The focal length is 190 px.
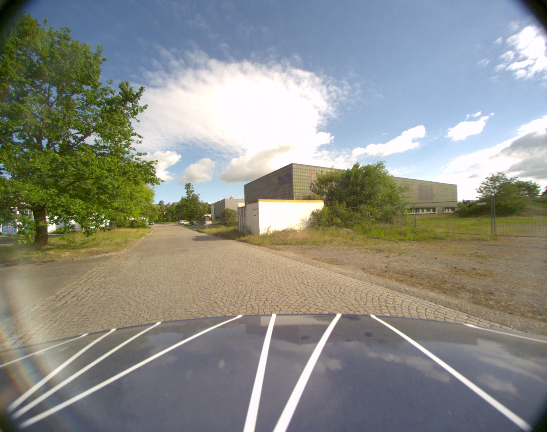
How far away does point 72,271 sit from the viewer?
6967mm

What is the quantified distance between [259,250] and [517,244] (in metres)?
11.5

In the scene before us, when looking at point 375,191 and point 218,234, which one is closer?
point 375,191

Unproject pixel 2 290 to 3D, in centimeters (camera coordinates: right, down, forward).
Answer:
(-720, 191, 509)

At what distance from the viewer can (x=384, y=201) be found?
17.9m

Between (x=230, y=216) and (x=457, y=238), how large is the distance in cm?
2542

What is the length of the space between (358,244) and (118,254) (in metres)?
12.8

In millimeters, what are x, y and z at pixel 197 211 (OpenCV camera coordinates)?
(-24561, -2060, 61466)

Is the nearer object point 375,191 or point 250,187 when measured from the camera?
point 375,191

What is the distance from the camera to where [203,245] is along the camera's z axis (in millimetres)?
12698

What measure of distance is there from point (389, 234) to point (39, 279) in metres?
15.6

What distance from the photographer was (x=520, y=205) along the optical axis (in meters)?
32.0

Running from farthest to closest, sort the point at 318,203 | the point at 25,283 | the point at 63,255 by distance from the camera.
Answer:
the point at 318,203
the point at 63,255
the point at 25,283

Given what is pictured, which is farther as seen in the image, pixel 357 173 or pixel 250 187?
pixel 250 187

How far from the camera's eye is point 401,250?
814 centimetres

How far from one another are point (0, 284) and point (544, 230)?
86.3 feet

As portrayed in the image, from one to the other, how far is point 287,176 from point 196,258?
1088 inches

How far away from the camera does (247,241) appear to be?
12.2m

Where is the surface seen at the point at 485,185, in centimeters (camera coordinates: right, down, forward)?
(3937, -609, 3577)

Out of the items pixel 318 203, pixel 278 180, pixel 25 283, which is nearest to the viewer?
pixel 25 283

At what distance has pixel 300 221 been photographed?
1530 centimetres

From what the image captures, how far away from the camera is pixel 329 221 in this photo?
1582 centimetres

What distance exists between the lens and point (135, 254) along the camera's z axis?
33.5 ft
